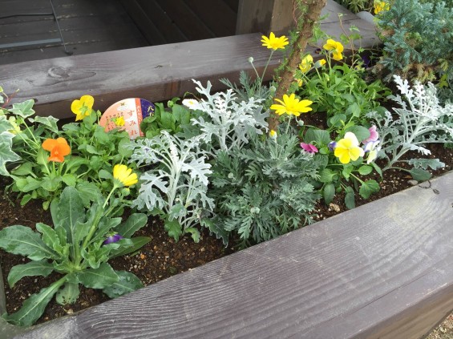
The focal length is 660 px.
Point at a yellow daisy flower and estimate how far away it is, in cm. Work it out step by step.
Location: (291, 106)
Edge pixels: (270, 106), (312, 102)
Apparent size = sqrt((312 - 270)**2 + (106 - 102)**2) = 42 px
Physical size ~ 6.9 cm
Depth = focal length * physical size / apparent size = 660 * 6.9 / 42 = 108.4 cm
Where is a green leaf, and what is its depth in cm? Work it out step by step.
Location: (34, 306)
Edge pixels: (13, 324), (64, 279)
Apparent size = sqrt((64 - 13)**2 + (324 - 279)**2) = 68 px
Physical size ~ 10.1 cm
Depth = focal length * physical size / apparent size = 660 * 10.1 / 68 = 98.0 cm
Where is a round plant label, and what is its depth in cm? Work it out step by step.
Location: (127, 115)
Edge pixels: (99, 124), (154, 107)
Apparent size = sqrt((154 - 99)**2 + (124 - 107)**2) = 58 px
Physical size ~ 10.6 cm
Depth = focal length * physical size / apparent size = 660 * 10.6 / 58 = 120.6 cm
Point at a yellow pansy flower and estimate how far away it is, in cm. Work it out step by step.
Location: (348, 148)
Edge pixels: (342, 163), (354, 134)
Apparent size = sqrt((354 - 342)**2 + (163 - 134)**2) = 31 px
Physical size ~ 5.5 cm
Depth = focal length * physical size / apparent size = 660 * 5.5 / 31 = 117.1 cm
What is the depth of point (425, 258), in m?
1.087
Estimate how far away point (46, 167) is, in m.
1.124
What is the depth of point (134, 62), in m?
1.343
